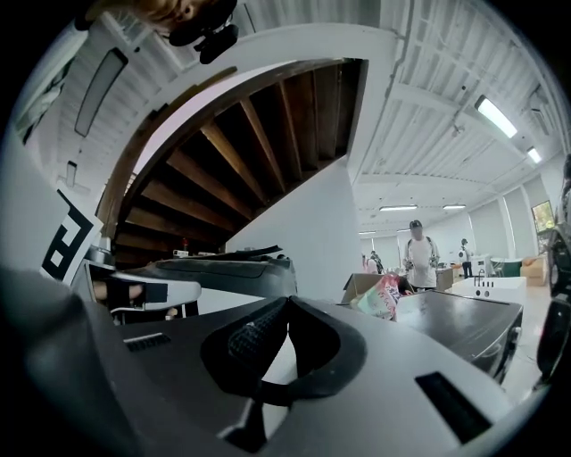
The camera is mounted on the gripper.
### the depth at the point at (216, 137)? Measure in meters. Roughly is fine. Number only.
0.75

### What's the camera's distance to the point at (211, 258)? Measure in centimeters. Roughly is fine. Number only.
47

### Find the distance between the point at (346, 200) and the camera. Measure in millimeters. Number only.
1728

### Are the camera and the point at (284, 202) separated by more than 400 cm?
nope

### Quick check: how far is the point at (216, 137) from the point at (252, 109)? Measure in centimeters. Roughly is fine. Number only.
33

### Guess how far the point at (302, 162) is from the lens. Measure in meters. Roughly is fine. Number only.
1.60

